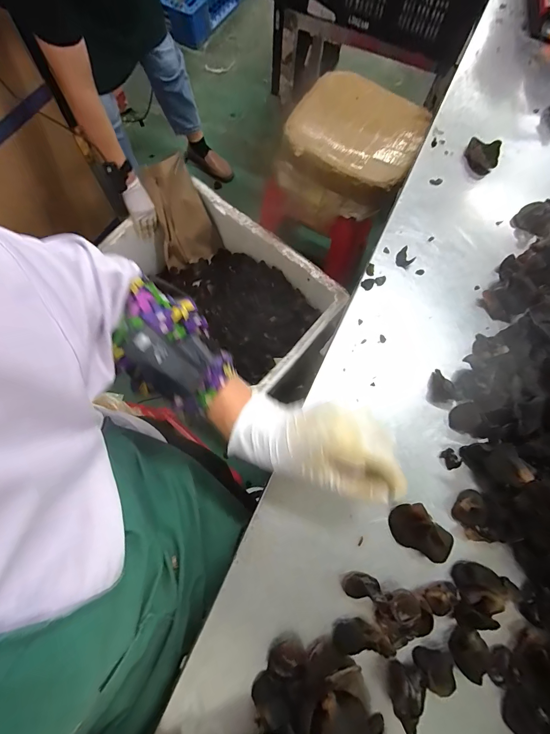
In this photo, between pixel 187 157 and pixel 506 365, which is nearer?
pixel 506 365

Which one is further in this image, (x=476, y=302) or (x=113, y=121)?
(x=113, y=121)

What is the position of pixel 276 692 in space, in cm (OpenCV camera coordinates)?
(0.1, 28.7, 29.5)

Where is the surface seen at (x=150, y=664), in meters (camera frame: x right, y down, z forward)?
(-0.124, 0.295, 0.330)

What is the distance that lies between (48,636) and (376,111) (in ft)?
3.573

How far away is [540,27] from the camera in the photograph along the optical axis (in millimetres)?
593

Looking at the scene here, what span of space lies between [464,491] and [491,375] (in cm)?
13.5

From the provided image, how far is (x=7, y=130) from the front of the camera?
937 millimetres

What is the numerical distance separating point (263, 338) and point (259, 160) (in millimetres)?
1028

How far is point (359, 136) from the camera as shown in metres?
0.819

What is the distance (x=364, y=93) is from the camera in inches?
33.28

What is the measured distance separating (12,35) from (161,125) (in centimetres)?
76.9

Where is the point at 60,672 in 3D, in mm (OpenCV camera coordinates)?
(-127, 180, 197)

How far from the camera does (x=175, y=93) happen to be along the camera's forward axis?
1.209 meters

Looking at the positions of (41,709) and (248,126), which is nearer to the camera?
(41,709)

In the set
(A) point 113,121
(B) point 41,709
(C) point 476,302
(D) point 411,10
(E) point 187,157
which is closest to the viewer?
(B) point 41,709

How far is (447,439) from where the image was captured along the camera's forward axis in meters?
0.389

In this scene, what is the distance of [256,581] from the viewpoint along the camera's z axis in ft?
1.085

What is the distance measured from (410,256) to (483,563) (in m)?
0.370

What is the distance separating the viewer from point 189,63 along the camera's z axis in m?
1.688

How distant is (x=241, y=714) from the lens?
0.991ft

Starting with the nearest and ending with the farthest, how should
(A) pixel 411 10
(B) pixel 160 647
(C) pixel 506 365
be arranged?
1. (B) pixel 160 647
2. (C) pixel 506 365
3. (A) pixel 411 10

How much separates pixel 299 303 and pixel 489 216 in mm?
649
